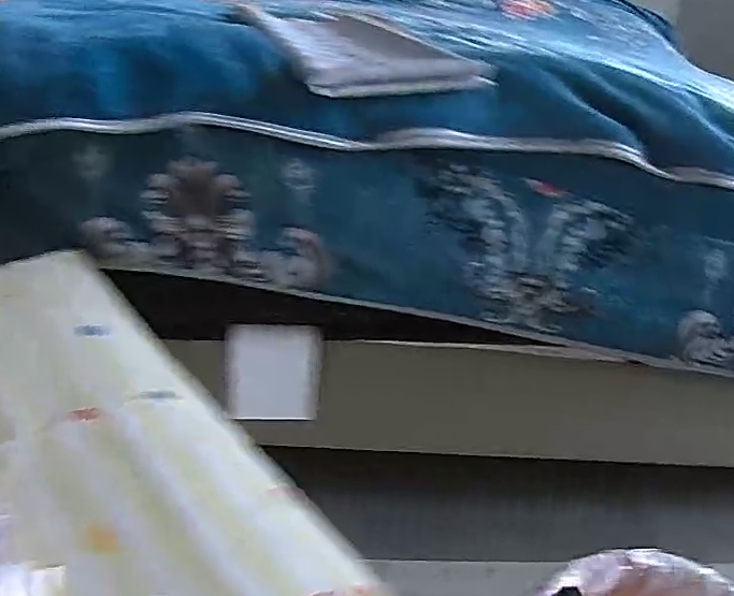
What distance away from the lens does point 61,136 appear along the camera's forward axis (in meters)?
0.49

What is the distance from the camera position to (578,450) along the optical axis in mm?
750

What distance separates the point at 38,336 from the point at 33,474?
12.1 centimetres

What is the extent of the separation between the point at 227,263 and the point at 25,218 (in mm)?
190

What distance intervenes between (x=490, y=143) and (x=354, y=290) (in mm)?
178

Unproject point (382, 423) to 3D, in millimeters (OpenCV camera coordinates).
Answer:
(16, 134, 698)

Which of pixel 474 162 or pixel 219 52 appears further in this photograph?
pixel 474 162

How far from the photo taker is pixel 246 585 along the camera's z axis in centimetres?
22.6

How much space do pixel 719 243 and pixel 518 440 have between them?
32.0 cm

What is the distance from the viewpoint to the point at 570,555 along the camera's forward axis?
78.4 centimetres

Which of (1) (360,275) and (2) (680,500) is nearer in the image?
(1) (360,275)

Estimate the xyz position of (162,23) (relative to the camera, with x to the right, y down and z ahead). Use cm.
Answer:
(-16.7, -24.1, 51.1)

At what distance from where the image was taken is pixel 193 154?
52.0cm

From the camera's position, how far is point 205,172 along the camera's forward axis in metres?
0.53

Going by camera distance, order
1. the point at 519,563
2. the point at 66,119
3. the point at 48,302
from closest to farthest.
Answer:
1. the point at 48,302
2. the point at 66,119
3. the point at 519,563

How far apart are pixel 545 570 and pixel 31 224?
699mm

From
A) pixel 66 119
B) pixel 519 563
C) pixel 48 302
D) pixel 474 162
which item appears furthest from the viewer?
pixel 519 563

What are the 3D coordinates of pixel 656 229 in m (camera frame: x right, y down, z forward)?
(0.264, -0.073, 0.573)

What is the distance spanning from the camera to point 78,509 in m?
0.25

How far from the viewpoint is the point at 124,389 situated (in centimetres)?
32.4

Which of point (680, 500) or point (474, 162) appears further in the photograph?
point (680, 500)

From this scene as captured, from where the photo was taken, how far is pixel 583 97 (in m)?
0.54

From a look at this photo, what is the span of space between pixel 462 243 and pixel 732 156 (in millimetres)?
271
